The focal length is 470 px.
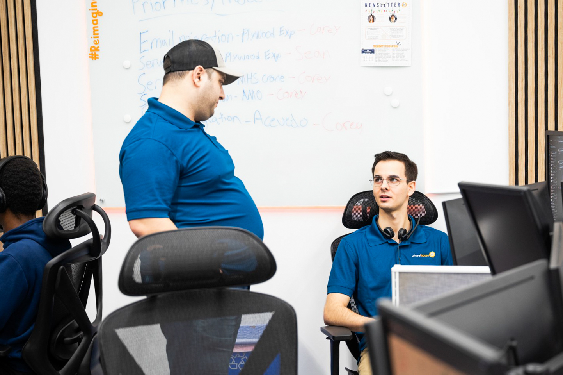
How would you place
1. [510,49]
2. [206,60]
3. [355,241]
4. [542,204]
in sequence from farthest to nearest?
1. [510,49]
2. [355,241]
3. [206,60]
4. [542,204]

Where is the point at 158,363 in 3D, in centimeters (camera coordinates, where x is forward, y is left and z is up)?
(124, 32, -46)

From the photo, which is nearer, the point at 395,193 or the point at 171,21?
the point at 395,193

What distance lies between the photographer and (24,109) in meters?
2.76

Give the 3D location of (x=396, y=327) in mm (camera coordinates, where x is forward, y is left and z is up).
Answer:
(584, -143, -173)

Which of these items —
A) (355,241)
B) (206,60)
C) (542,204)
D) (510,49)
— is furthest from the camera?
(510,49)

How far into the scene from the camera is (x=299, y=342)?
8.74 feet

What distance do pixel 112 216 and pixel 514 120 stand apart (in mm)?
2330

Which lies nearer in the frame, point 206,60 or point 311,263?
point 206,60

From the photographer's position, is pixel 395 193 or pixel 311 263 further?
pixel 311 263

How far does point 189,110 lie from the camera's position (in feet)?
5.71

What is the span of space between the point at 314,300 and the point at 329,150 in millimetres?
854

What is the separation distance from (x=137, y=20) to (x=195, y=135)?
4.24 ft

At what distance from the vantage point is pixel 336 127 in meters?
2.63

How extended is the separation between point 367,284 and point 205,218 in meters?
0.87

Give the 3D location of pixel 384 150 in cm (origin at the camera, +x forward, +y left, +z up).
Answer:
(262, -57, 20)

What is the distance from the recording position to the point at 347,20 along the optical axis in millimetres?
2586

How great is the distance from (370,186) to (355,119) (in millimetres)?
382

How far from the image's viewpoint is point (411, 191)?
2.30 metres

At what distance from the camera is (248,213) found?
1.77 metres

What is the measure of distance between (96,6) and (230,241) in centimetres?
203

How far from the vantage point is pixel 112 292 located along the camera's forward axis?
276cm

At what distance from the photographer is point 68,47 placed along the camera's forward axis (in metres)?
2.72
